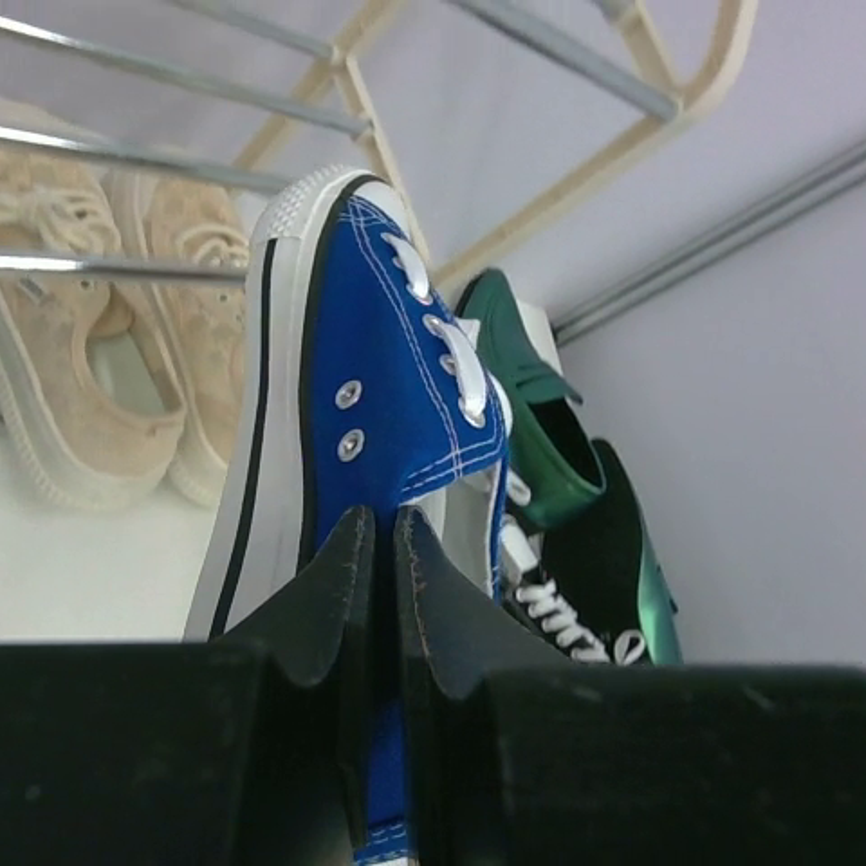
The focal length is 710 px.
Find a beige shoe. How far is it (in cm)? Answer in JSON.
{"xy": [96, 455], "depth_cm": 36.2}
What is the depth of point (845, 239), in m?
0.73
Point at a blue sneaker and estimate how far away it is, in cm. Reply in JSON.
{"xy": [368, 396], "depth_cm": 16.0}
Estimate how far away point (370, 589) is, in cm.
10.0
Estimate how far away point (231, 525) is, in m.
0.17
